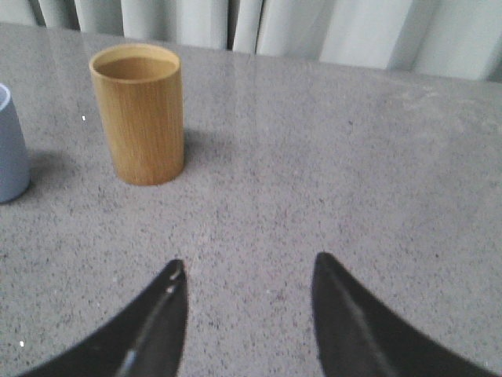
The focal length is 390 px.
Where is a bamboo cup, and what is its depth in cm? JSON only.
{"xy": [150, 68], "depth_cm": 39.8}
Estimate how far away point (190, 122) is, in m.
0.517
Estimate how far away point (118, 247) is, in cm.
36.0
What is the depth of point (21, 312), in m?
0.307
